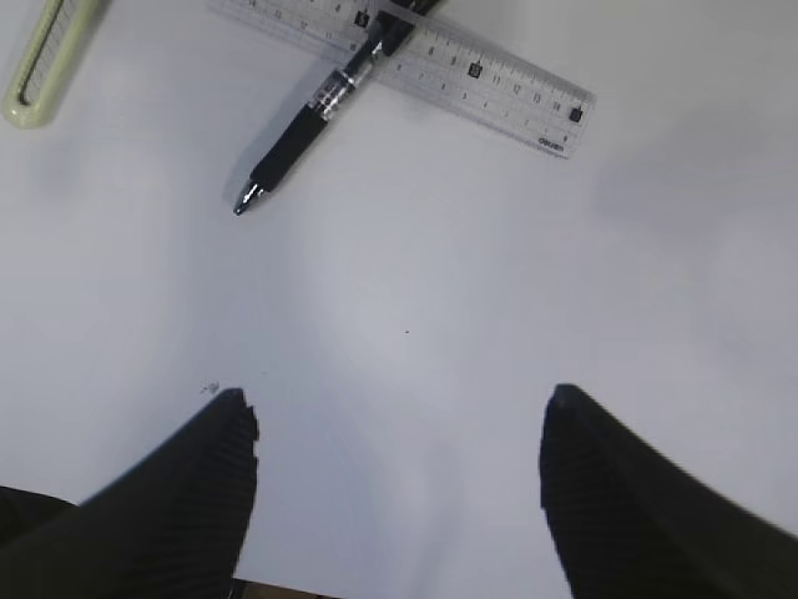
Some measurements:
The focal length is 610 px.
Relative to my fingers, the ruler at <453, 69> is on my right.
Straight-line range from the fingertips to the pen at <389, 31>: 17.0 cm.
To face the ruler at <453, 69> head-on, the arm should shift in its camera frame up.
For the fingertips to be even with the ruler at <453, 69>, the arm must advance 16.7 cm.
